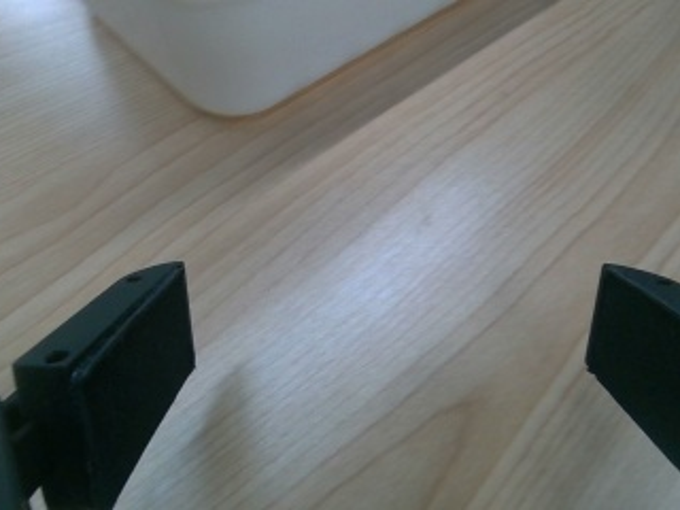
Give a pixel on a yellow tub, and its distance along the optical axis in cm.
No yellow tub in view, so I can't say.
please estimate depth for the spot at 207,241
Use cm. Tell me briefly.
About 14.2 cm from the camera.
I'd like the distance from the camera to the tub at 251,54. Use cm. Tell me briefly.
That's 13.7 cm.
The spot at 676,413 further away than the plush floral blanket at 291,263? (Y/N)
I can't find the plush floral blanket in this picture.
